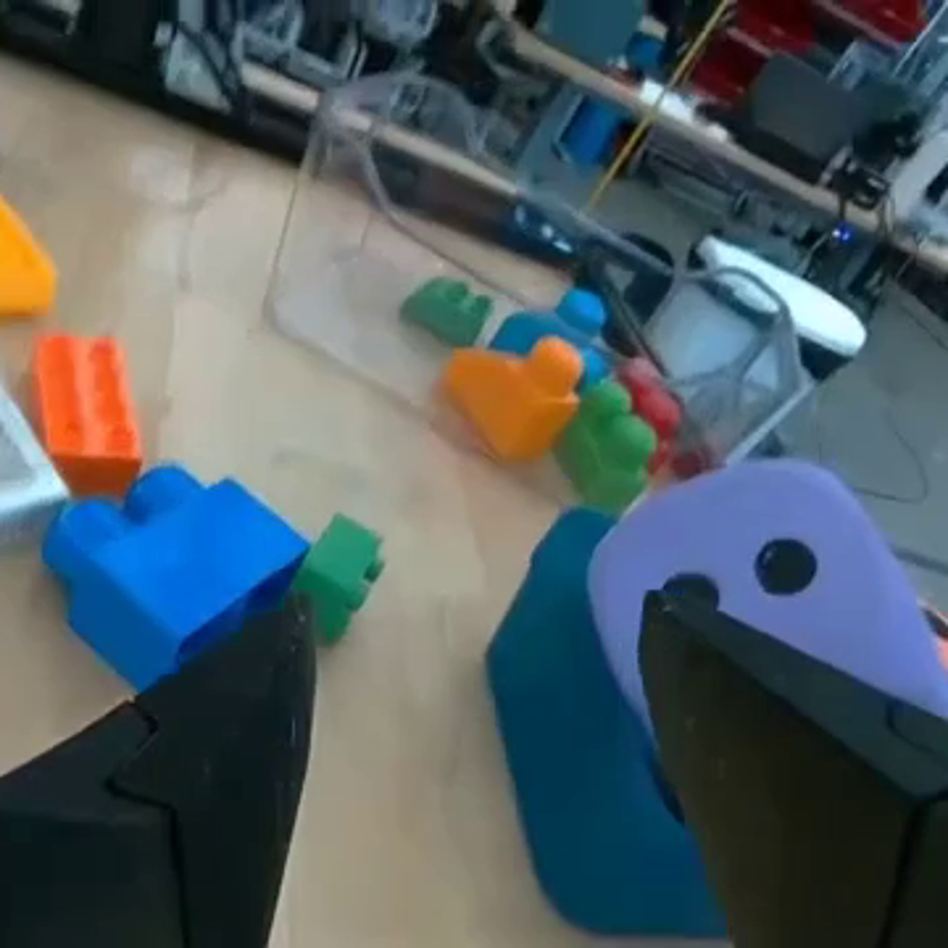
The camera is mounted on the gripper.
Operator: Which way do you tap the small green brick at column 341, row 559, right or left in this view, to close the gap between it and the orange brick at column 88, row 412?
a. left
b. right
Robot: a
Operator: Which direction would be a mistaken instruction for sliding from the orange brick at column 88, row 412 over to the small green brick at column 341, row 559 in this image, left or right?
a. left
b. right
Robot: a
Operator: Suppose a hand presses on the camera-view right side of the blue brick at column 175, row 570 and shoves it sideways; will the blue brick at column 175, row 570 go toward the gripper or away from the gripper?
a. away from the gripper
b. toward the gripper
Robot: a
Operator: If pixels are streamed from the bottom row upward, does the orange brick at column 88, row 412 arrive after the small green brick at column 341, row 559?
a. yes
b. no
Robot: a
